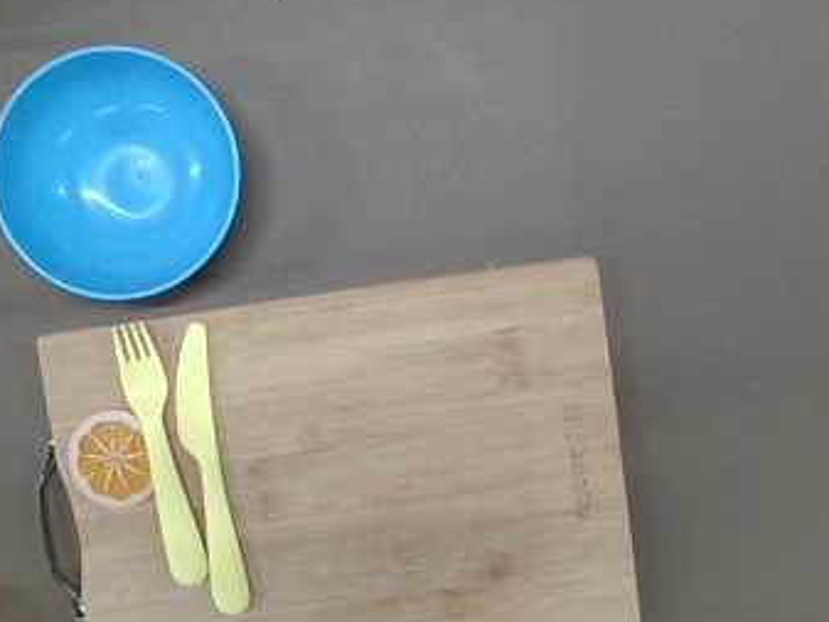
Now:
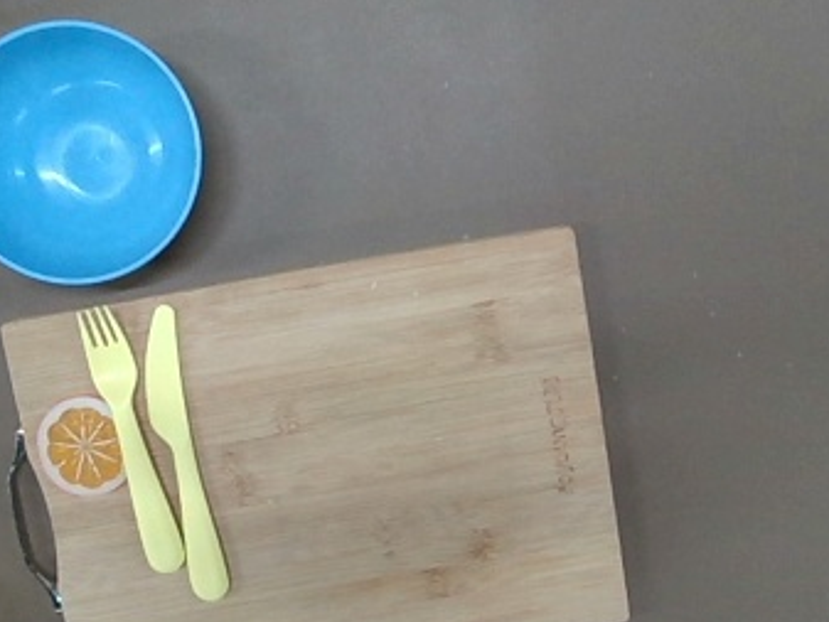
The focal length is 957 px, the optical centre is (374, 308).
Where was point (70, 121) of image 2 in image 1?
[112, 142]
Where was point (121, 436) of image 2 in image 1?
[150, 450]
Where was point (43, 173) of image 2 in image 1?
[83, 191]
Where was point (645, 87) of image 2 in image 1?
[669, 124]
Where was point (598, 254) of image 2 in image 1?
[620, 285]
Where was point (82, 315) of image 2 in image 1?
[117, 331]
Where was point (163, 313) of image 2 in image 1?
[195, 330]
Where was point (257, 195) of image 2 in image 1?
[289, 218]
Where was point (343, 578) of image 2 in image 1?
[362, 596]
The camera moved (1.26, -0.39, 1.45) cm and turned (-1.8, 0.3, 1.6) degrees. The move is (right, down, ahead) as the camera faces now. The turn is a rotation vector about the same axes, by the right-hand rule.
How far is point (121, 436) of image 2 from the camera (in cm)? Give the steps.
Same point in image 1: (150, 450)
Lens distortion: small
Corrected for the turn = (150, 450) rotated by (1.8, -0.3, -1.6) degrees = (149, 426)
Shift in x = 149 - 121 = 28 px
Pixels from centre = 149 - 374 = -225 px
Depth = (focal length · move right - pixels from centre · move ahead) / shift = (957 · 1.26 - (-225) · 1.45) / 28 = (1205.82 - (-326.25)) / 28 = 1532.07 / 28 = 54.7 cm
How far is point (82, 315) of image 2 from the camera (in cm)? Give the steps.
Same point in image 1: (117, 331)
Lens distortion: small
Corrected for the turn = (117, 331) rotated by (1.8, -0.3, -1.6) degrees = (112, 308)
Shift in x = 112 - 82 = 30 px
Pixels from centre = 112 - 374 = -262 px
Depth = (focal length · move right - pixels from centre · move ahead) / shift = (957 · 1.26 - (-262) · 1.45) / 30 = (1205.82 - (-379.9)) / 30 = 1585.72 / 30 = 52.9 cm
